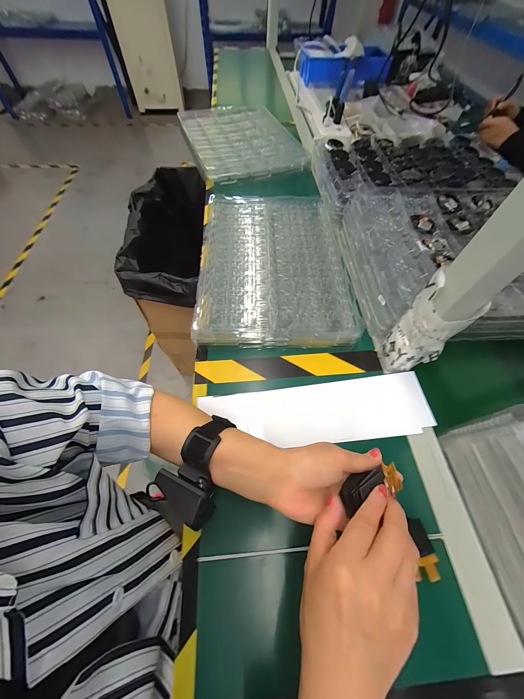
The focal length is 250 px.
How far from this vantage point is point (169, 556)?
28.6 centimetres

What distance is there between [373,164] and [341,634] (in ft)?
2.675

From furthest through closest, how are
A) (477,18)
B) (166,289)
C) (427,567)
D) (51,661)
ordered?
(477,18) > (166,289) > (427,567) > (51,661)

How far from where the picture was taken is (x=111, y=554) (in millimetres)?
212

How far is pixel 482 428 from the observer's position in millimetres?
280

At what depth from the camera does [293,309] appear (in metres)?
0.412

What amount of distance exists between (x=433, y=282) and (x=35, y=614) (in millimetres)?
442

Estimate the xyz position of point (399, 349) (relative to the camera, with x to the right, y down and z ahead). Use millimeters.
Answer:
(193, 0, 348)

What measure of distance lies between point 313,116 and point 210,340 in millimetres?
892

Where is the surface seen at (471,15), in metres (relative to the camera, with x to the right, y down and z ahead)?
(1.314, -2.096, 1.553)

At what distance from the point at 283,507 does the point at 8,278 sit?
2.074 m

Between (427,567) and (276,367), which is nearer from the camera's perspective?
(427,567)

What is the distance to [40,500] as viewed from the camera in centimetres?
18.8

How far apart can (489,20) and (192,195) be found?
7.492 feet

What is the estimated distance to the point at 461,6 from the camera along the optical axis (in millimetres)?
1515

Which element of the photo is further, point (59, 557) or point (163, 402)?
point (163, 402)

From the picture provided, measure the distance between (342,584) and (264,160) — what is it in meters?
0.886

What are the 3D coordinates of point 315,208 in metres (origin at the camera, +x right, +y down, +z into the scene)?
(0.120, -0.317, 0.557)

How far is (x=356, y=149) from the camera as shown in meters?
0.660

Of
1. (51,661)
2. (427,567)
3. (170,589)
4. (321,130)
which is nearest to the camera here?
(51,661)

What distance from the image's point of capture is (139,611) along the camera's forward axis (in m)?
0.268

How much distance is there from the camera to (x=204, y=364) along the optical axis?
395mm

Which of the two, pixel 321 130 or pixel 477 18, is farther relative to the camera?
pixel 477 18
